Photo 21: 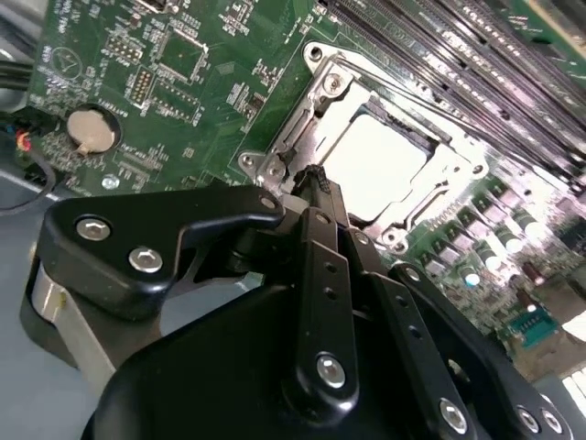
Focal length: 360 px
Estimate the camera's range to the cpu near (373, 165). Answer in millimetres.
164 millimeters
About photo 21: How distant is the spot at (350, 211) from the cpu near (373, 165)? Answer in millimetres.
26 millimeters
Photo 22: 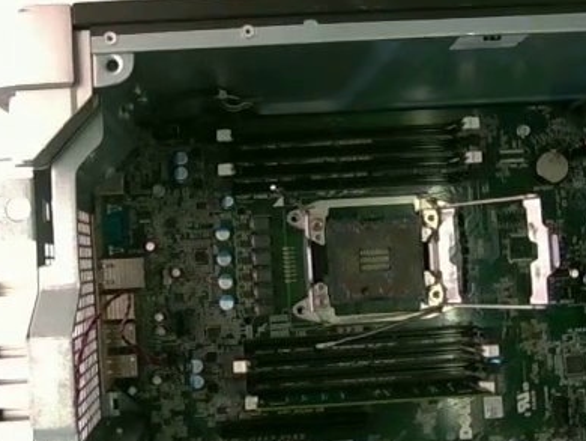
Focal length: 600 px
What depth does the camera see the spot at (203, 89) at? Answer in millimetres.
300 millimeters
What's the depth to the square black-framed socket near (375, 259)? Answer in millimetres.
368 millimeters
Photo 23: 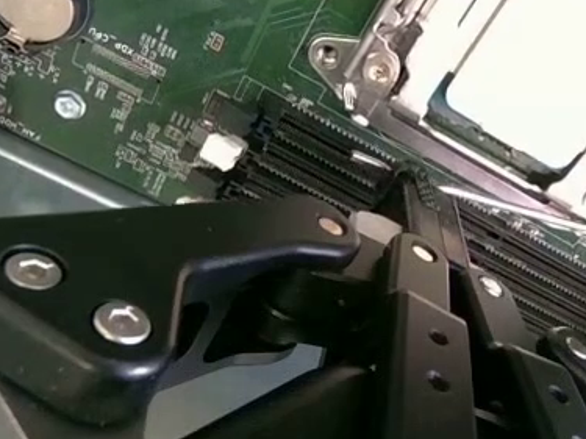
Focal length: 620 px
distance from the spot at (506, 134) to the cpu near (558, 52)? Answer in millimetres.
23 millimeters
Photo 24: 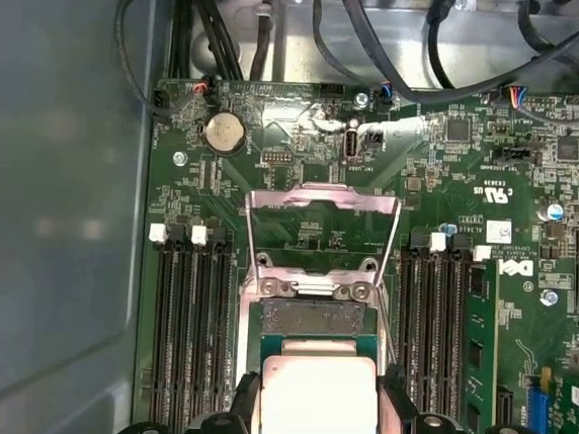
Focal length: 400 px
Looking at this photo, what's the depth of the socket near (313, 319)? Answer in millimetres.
202 millimeters
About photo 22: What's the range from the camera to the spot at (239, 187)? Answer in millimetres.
360 millimeters
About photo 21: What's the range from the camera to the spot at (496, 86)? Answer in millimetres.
149 millimeters
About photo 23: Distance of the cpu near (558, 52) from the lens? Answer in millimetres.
140 millimeters
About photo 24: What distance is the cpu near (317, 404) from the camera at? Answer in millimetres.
147 millimeters
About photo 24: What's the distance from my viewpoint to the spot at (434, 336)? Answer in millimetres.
200 millimeters
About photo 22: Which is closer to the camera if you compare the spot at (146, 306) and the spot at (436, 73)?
The spot at (436, 73)
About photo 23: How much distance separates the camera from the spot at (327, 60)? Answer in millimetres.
158 millimeters
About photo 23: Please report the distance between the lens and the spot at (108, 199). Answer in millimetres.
181 millimeters
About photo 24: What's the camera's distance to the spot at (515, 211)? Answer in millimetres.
206 millimeters
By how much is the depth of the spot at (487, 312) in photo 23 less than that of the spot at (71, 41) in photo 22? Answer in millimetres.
96 millimeters
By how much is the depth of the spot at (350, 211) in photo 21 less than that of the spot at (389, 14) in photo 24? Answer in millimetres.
51 millimeters
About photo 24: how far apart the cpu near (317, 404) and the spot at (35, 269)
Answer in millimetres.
108 millimeters
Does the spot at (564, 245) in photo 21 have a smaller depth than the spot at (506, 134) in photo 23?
No
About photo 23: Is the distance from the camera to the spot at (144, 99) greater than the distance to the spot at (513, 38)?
Yes
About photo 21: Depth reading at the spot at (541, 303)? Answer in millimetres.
213 millimeters
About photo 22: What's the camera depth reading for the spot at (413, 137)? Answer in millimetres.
376 millimeters
